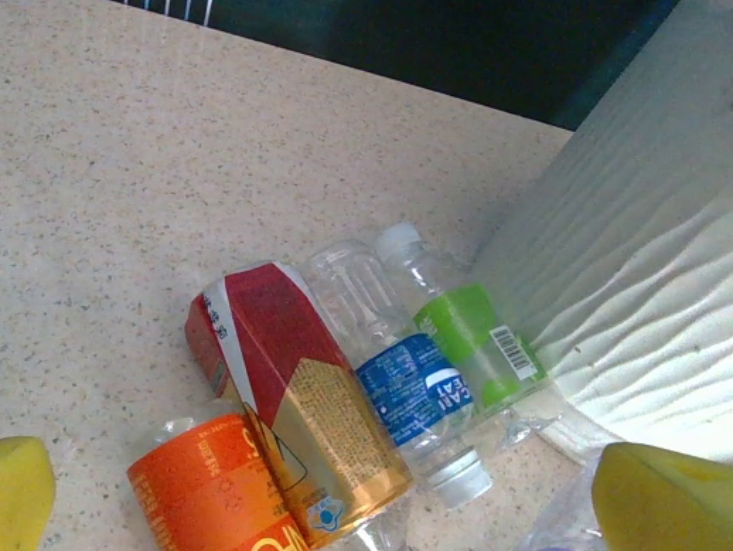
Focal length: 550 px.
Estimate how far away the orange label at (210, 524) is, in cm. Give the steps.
Physical span ≈ 5.5 cm
Edge pixels: (160, 549), (278, 491)
Apparent span = √((278 − 160)² + (549 − 491)²) = 131 px
Depth = focal length × physical span / apparent span = 550 × 5.5 / 131 = 23.1 cm
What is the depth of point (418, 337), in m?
0.311
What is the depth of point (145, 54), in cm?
47.1
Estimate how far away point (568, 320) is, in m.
0.320
